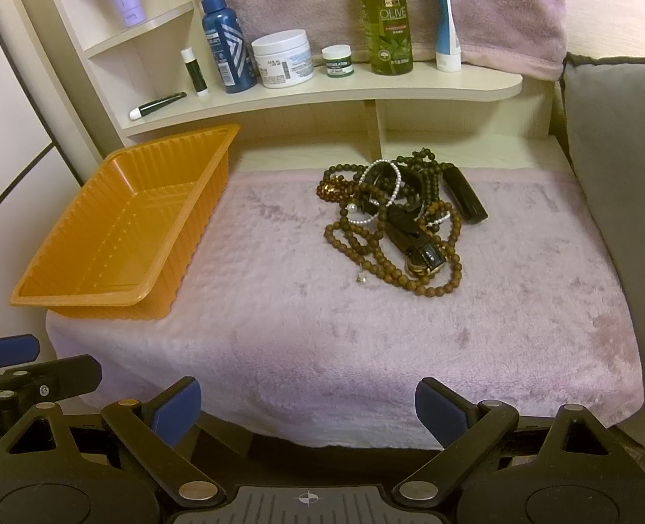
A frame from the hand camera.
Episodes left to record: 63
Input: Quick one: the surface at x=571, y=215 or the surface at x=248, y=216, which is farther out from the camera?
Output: The surface at x=248, y=216
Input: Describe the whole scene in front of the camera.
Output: A soft pinkish-lilac cloth covers a flat surface, with an orange plastic basket on the left and a tangled heap of beaded strands and dark items to the right of it. Behind them is a pale shelf holding bottles, jars and tubes, and a grey cushion stands at the right. Black gripper parts with blue pads show along the bottom edge.
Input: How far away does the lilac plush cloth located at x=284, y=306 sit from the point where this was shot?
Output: Roughly 0.276 meters
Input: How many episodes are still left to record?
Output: There are 63 episodes left to record.
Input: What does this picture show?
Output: It shows a robot gripper facing a cloth-covered surface with an orange basket and a pile of beads, below a shelf of toiletries.
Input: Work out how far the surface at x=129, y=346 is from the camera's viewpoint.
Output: Roughly 0.269 meters
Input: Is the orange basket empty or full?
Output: It looks empty.
